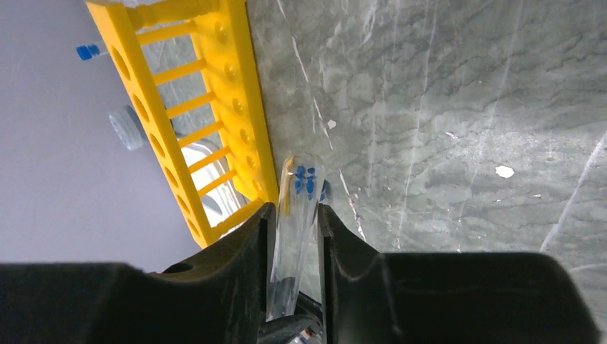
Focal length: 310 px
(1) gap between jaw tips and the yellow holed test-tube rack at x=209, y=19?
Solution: 0.179 meters
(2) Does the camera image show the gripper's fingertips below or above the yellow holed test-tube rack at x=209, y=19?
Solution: below
